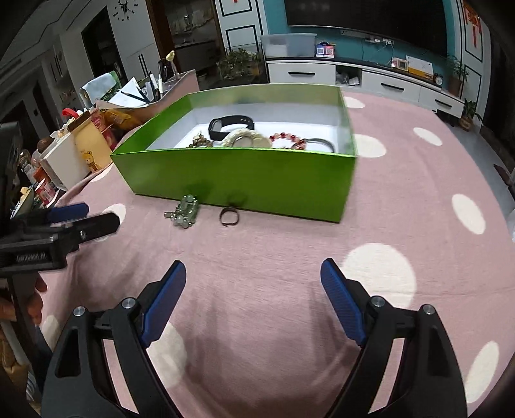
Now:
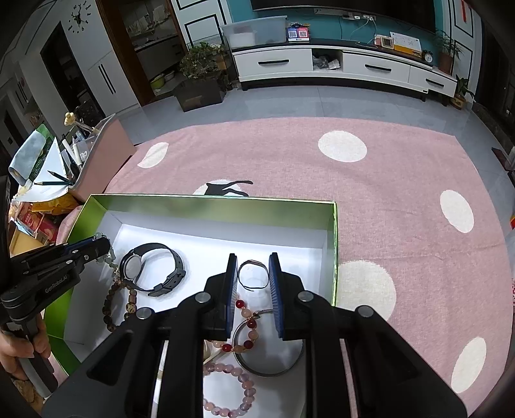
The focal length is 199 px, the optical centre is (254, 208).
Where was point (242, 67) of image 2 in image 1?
[274, 74]
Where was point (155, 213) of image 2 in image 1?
[244, 99]
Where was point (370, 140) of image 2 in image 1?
[367, 103]
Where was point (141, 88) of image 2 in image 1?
hidden
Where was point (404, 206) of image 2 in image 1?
[386, 124]
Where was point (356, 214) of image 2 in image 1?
[356, 122]
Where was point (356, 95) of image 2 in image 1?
hidden
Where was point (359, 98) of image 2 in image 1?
hidden
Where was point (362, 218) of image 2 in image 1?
[360, 123]
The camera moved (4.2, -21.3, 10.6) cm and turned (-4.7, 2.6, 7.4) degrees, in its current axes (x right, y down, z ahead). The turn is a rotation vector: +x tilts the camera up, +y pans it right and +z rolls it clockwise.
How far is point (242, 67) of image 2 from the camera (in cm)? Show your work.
Match in image 1: (274, 74)
Lens distortion: too large to triangulate
Estimated depth ≈ 127.4 cm
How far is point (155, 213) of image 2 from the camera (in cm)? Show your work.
Match in image 1: (244, 99)
Lens distortion: too large to triangulate
Estimated depth ≈ 18.1 cm
